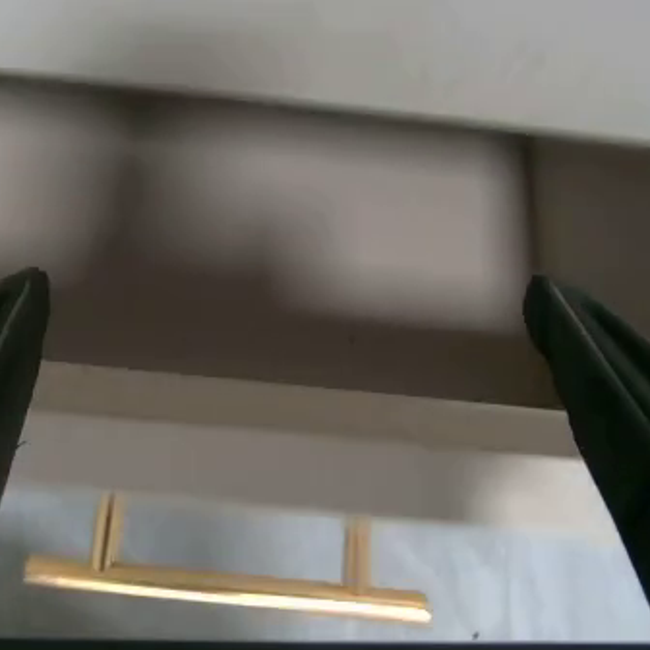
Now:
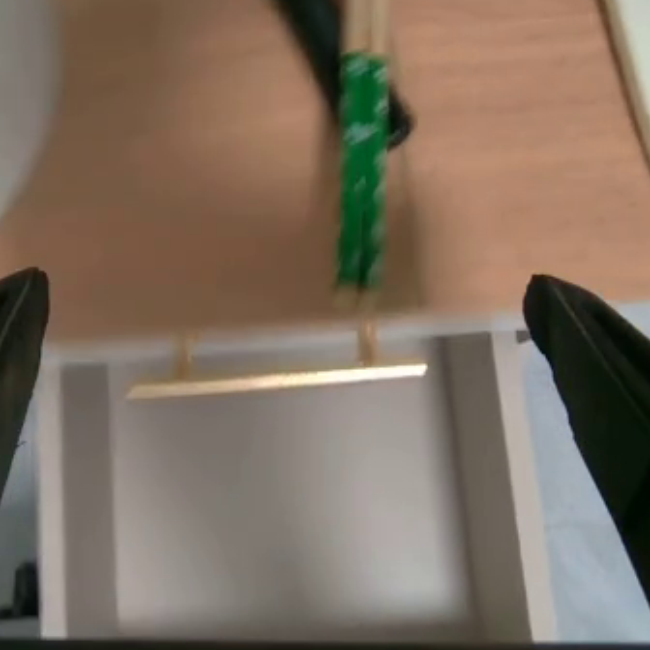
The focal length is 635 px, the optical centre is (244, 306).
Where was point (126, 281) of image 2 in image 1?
out of view
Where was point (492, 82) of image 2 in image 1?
out of view
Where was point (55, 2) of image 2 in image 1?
out of view
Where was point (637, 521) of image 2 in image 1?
on the gripper
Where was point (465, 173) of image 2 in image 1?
out of view
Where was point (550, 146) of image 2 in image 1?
out of view
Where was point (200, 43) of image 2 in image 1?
out of view
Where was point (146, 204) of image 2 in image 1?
out of view
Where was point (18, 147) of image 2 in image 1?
out of view
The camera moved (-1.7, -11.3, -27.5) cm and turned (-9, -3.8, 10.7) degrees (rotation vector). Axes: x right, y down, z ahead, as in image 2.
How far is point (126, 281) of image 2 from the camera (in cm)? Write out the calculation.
Match in image 1: out of view, so can't triangulate
Estimated depth ≈ 22.1 cm
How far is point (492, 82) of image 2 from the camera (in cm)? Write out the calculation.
Match in image 1: out of view, so can't triangulate
Estimated depth ≈ 22.7 cm
